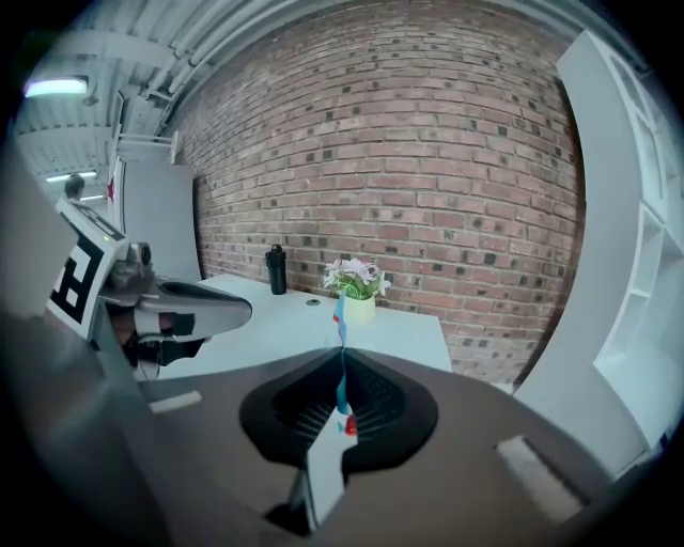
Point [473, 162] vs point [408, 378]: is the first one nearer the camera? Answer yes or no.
no
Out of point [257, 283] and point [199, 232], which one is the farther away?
The farther one is point [199, 232].
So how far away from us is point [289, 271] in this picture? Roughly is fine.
29 in from the camera.
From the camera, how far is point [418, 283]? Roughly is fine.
Around 22 in.
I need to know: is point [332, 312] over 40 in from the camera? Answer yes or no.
no
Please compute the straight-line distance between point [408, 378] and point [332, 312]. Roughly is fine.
Close to 20 in.
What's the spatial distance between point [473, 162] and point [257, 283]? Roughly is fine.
About 41 in apart.
